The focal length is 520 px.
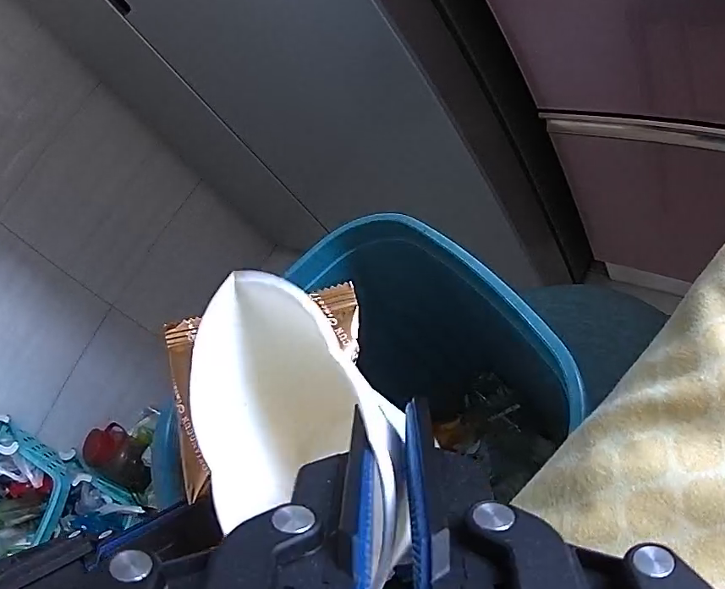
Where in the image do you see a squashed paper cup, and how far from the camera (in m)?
(267,391), 0.143 m

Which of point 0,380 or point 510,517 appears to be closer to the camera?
point 510,517

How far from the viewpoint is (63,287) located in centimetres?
116.1

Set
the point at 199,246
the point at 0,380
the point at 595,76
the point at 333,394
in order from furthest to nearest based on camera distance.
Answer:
the point at 199,246
the point at 0,380
the point at 595,76
the point at 333,394

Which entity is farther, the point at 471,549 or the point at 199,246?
the point at 199,246

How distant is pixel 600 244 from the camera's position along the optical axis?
780 millimetres

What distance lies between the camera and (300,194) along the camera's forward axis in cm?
104.2

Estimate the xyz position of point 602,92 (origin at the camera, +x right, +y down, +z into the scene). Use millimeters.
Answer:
(276, -234, 523)

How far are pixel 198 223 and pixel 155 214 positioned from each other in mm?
132

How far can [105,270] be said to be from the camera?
1230 mm

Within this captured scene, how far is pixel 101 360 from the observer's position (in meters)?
1.270

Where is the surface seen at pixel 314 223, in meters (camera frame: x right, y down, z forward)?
(-0.109, -0.159, 1.165)

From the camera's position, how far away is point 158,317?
1.363m

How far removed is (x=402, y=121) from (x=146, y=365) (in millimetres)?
1068

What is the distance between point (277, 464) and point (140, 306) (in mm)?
1316

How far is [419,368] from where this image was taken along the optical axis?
36.9 cm

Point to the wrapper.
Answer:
(179,382)

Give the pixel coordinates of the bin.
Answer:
(463, 299)

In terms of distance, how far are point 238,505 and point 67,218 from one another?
1.250 m

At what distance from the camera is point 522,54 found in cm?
54.4
